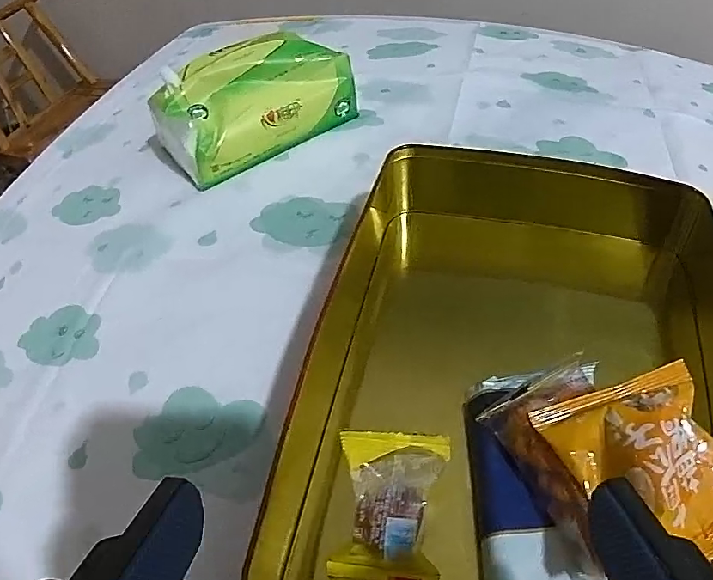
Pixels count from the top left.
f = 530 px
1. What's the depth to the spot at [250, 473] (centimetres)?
That's 21.2 centimetres.
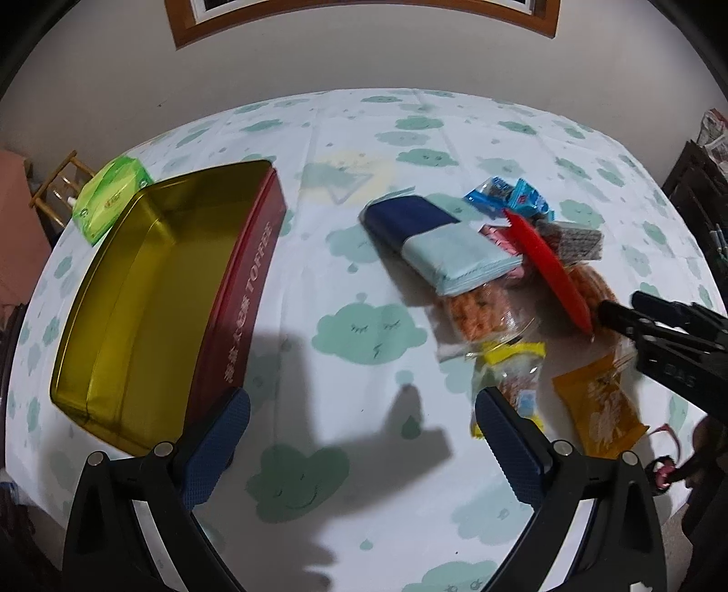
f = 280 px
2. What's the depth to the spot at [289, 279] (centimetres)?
That's 20.2 centimetres.
